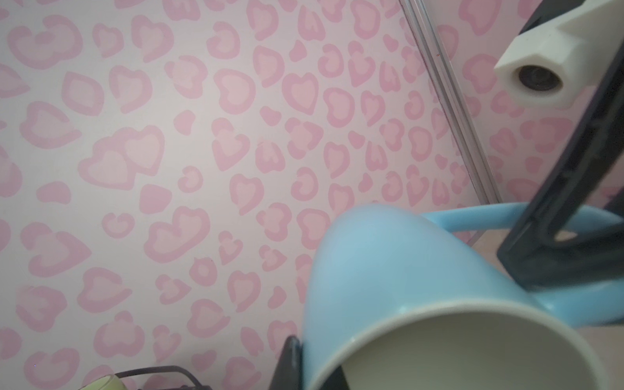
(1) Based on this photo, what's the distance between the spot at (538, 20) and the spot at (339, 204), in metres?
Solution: 0.399
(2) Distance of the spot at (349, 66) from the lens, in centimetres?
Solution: 52.6
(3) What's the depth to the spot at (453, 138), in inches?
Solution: 24.5
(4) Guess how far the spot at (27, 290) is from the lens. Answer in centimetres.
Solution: 34.2
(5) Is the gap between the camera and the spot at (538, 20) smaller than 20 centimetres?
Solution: Yes
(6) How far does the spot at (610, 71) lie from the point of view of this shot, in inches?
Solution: 3.2
